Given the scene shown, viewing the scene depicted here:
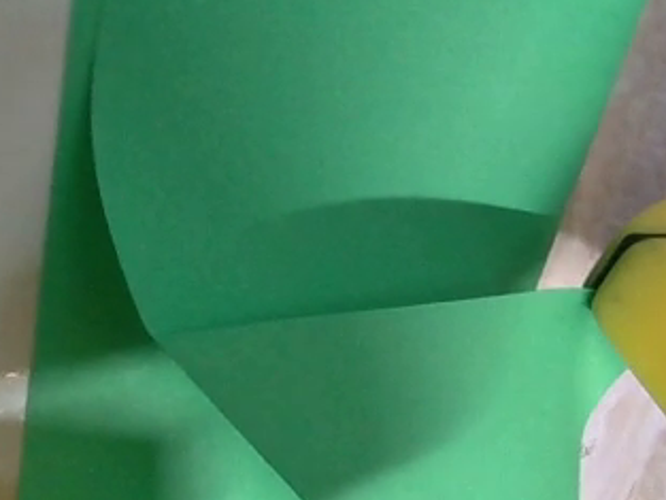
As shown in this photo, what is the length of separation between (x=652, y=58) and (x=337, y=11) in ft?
0.287

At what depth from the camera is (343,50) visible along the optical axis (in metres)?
0.090

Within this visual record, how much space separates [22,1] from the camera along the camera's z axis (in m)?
0.063

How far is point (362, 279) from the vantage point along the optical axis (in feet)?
0.353

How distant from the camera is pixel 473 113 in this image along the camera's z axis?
0.370 ft

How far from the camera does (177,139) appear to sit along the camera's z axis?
0.257 feet

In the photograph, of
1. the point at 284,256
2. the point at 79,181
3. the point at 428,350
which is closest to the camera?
the point at 79,181

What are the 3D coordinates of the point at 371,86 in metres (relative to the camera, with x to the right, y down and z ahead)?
(0.004, -0.019, 0.096)

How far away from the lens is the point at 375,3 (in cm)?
9.1

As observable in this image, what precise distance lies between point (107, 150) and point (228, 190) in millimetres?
15

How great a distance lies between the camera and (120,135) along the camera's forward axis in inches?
2.90

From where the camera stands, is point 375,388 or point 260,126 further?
point 375,388

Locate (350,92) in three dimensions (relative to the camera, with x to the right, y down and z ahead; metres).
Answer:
(0.002, -0.017, 0.093)

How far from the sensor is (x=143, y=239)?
3.14 inches

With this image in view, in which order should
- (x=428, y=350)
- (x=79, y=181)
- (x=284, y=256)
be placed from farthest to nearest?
(x=428, y=350) → (x=284, y=256) → (x=79, y=181)

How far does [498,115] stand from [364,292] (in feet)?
0.107

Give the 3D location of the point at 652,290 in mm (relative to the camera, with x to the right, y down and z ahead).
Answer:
(47, 6, 119)

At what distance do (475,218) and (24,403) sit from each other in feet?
0.230

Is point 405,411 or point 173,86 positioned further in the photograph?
point 405,411

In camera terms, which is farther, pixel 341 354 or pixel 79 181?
pixel 341 354

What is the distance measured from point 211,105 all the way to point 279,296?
2.6 cm

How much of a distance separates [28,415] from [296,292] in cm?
3.3

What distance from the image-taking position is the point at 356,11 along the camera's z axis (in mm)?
89
